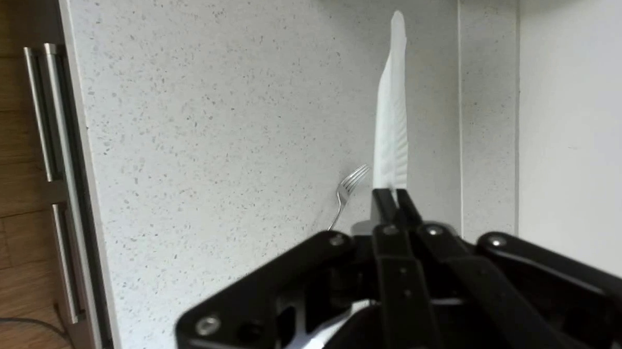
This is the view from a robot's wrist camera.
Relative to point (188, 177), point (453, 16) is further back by 30 cm.
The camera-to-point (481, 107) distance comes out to 70 cm.
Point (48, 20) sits 38 cm from the camera.
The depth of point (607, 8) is 56 cm.
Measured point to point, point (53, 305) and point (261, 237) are 99 cm apart.
